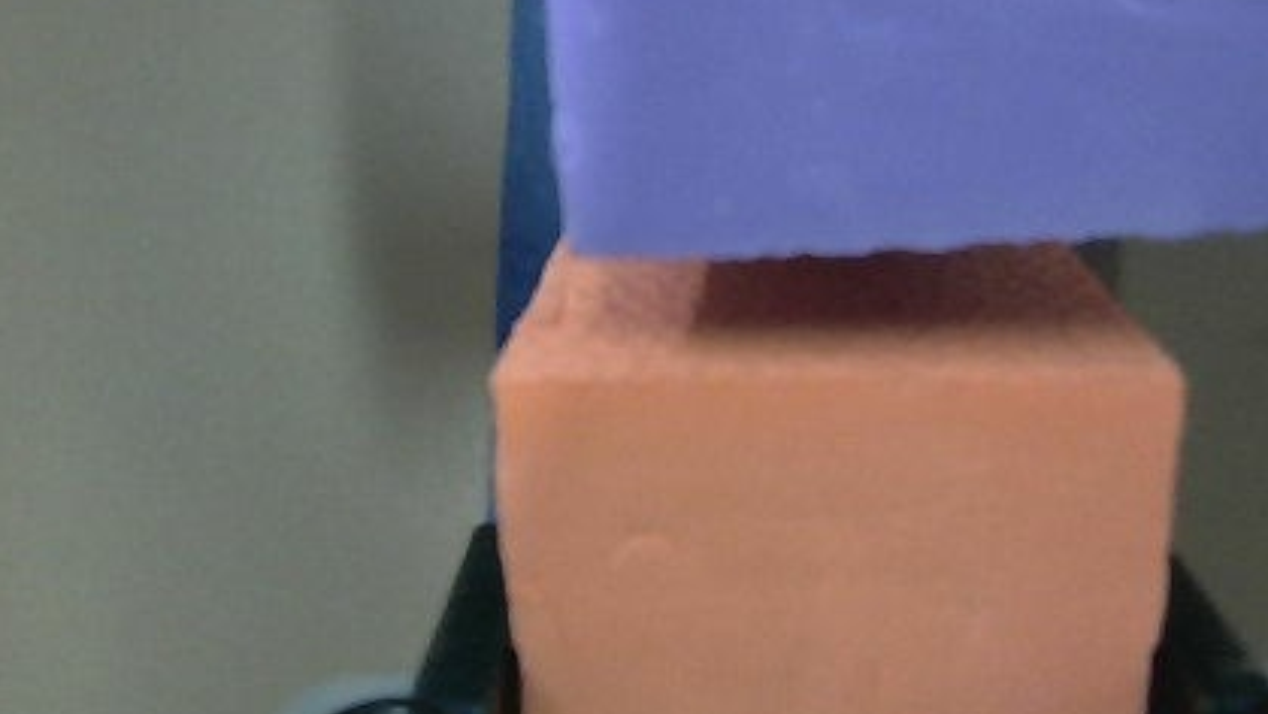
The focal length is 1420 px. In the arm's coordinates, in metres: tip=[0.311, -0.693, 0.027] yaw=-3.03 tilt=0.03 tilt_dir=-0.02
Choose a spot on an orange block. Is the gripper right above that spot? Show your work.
Orange block: pixel (827, 618)
Where the gripper would land: (816, 590)
Gap right in the image ≈ 0.000 m
Gap up in the image ≈ 0.013 m
Image right, in the arm's axes = (cos(yaw), sin(yaw)) = (cos(-3.03), sin(-3.03)) = (-0.994, -0.111)
Image up, in the arm's axes = (-sin(yaw), cos(yaw)) = (0.111, -0.994)
Move = gap right · image right + gap up · image up = 0.000 · (-0.994, -0.111) + 0.013 · (0.111, -0.994) = (0.001, -0.013) m
New position = tip + move = (0.311, -0.693) + (0.001, -0.013) = (0.312, -0.706) m
Length of the move = √(0.001² + (-0.013)²) = 0.013 m
Lined up (within 0.02 m)? 0.013 < 0.02, so yes
